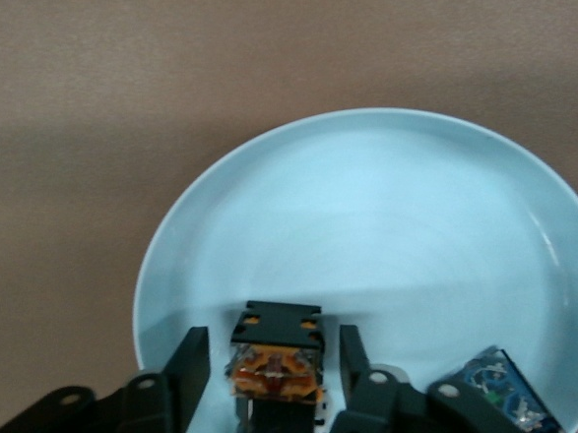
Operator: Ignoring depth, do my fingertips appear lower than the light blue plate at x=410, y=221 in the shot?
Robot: yes
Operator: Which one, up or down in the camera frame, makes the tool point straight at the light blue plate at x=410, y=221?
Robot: up
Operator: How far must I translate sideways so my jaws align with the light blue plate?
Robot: 5.4 centimeters to the right
